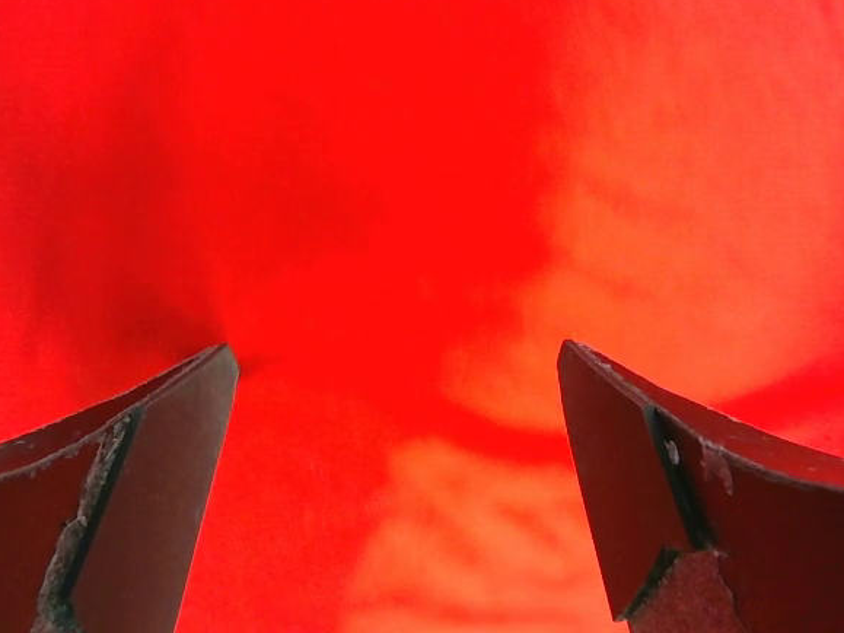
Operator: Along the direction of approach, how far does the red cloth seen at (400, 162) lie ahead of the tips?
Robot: 1.9in
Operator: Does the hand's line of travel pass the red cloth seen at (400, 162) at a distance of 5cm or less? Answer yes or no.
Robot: Yes
